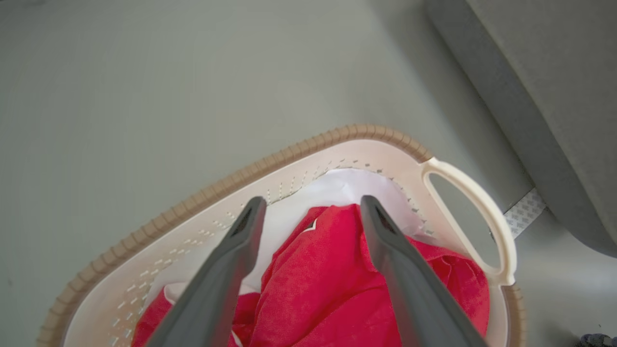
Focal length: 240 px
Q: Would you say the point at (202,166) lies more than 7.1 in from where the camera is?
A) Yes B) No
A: A
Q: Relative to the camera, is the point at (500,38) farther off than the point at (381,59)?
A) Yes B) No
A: B
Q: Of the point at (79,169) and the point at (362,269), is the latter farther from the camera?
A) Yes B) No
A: B
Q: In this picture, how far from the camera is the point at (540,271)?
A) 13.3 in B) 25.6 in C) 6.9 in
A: A
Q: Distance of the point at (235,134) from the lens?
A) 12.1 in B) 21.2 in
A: A
